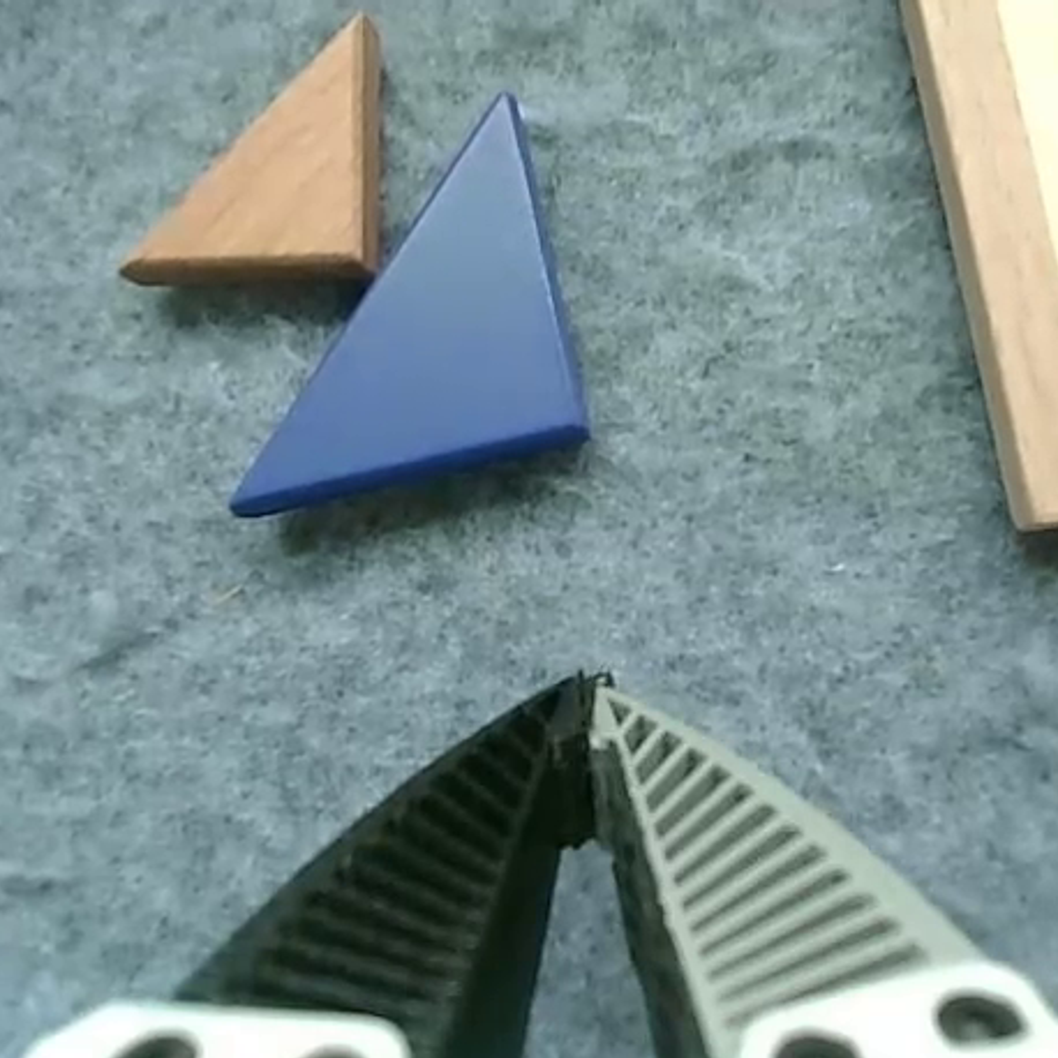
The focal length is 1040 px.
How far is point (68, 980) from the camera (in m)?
0.142
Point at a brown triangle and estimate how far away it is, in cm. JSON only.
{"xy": [285, 206], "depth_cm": 13.7}
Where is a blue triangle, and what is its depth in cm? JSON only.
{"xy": [449, 375], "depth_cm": 13.3}
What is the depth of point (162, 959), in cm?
14.1
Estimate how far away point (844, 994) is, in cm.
7.8
